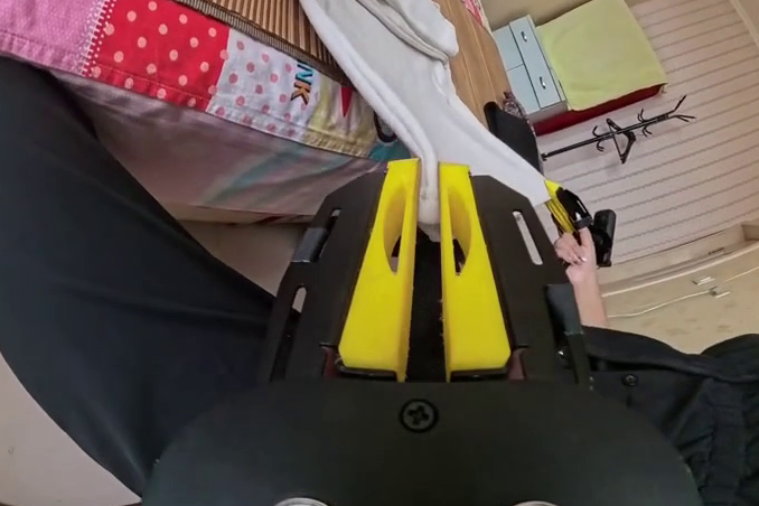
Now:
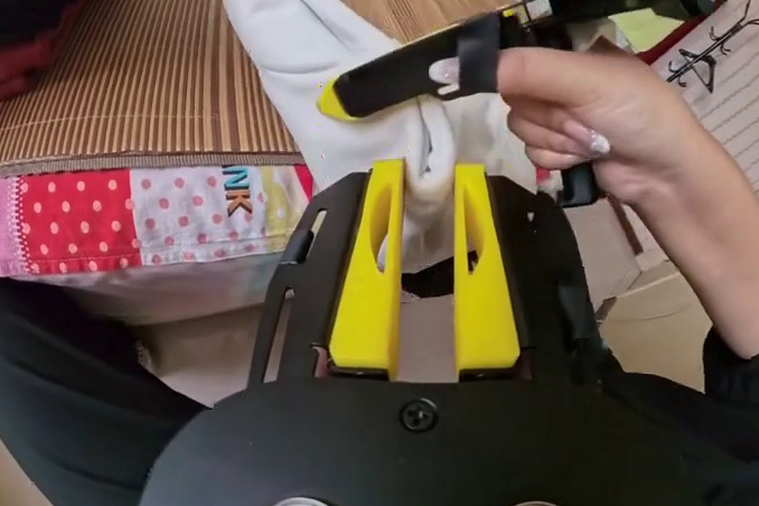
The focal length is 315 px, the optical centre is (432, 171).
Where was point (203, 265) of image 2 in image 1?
[248, 133]
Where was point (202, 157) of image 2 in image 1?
[285, 45]
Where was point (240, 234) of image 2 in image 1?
[291, 118]
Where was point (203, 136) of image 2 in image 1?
[287, 29]
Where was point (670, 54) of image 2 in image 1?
[597, 120]
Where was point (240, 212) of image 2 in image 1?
[299, 100]
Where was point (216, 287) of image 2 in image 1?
[222, 166]
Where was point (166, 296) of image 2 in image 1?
[175, 159]
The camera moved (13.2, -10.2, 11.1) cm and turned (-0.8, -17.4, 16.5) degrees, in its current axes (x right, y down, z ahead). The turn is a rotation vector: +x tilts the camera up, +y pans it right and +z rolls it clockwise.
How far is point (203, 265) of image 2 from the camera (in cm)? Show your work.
Same point in image 1: (248, 133)
Lens distortion: too large to triangulate
Depth by eye ≈ 27.7 cm
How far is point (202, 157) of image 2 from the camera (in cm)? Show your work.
Same point in image 1: (285, 45)
Lens distortion: too large to triangulate
Depth by eye ≈ 27.5 cm
